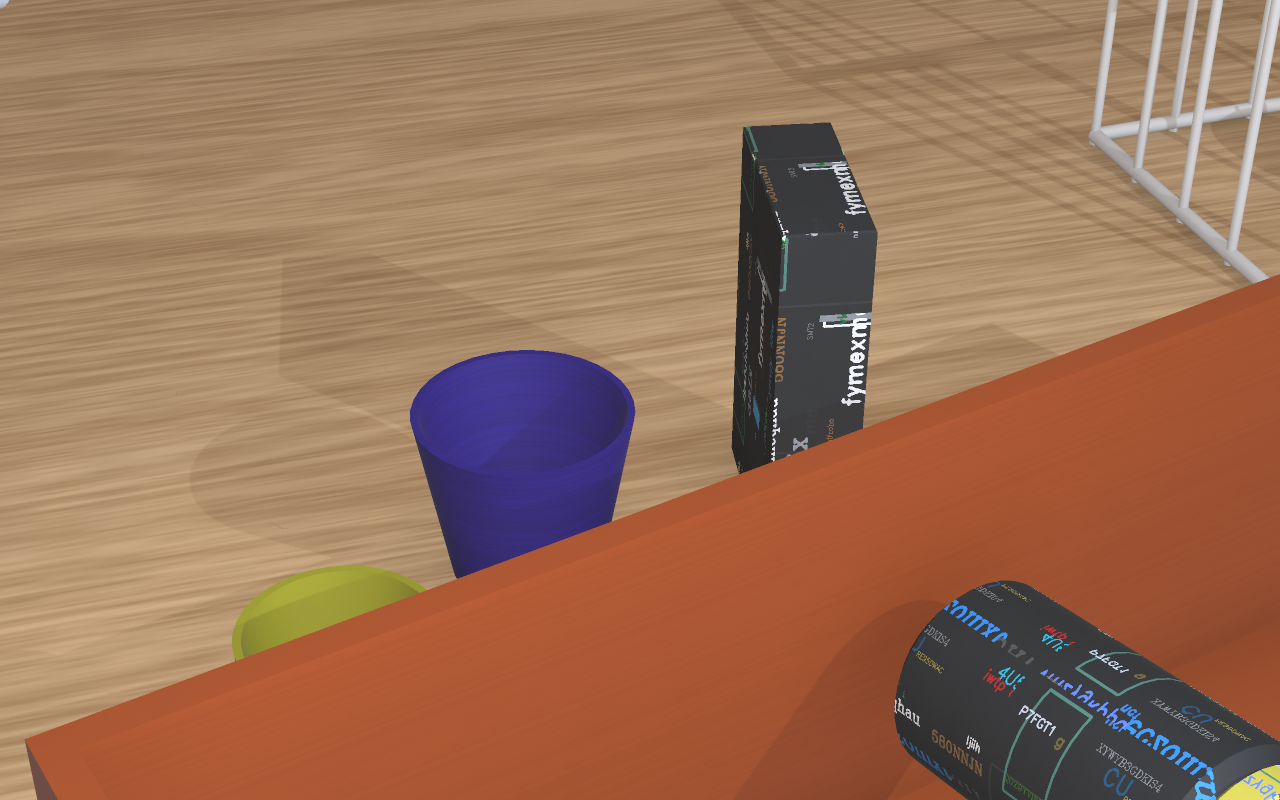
depth of the point at (333, 155) relative to the point at (898, 409), how much more
(in m) No need to be exact. Leave out the unit.
Answer:
0.21
From the camera's viewpoint, is the point at (393, 444) closer in than the box near (799, 294)? Write 1 for yes and 0 for no.
Answer:
0
Which sits in front relative to the camera, the cup near (520, 435) or the point at (736, 207)?
Answer:
cup near (520, 435)
Tell me: the point at (487, 451) or the point at (274, 741), which is nearer the camera?
Answer:
point at (274, 741)
Looking at this photo, what's the depth of the point at (611, 231), in m? No need to be exact. Leave out the unit.
Answer:
1.14
Tell me how far it is between the cup near (520, 435) and the box near (799, 294). (in m) No need to be exact. Leave out the unit.
Answer:
0.15
Calculate the distance from the point at (736, 207) to the point at (333, 155). (in m) No need to be exact. Leave out the unit.
Answer:
0.23
